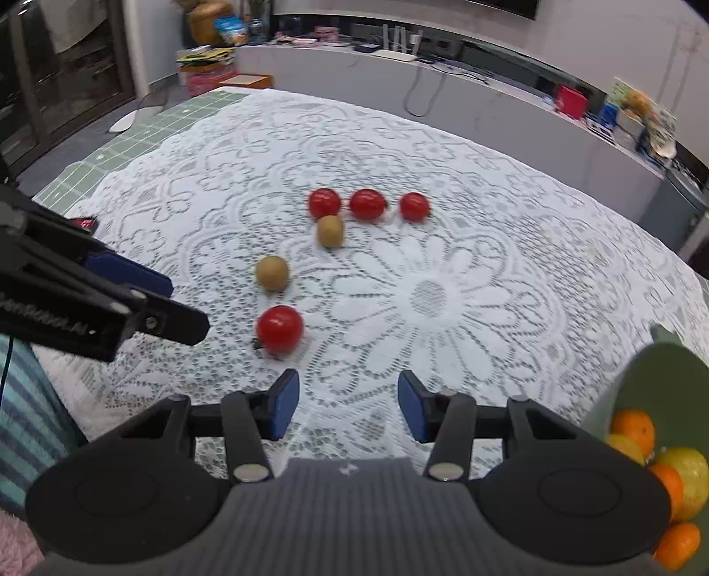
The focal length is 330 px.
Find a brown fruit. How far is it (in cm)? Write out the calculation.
Position in the image: (330, 231)
Opposite edges: (329, 215), (331, 248)
Size in the image = √((331 − 329)² + (248 − 215)²) = 33 px
True size ≈ 2.8 cm
Depth = focal length × true size / size in the image = 330 × 2.8 / 33 = 28.0 cm
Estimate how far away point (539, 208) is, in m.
0.36
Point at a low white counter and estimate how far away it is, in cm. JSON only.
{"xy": [443, 93], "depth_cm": 125.3}
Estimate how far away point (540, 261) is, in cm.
29.9
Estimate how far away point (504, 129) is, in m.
1.23
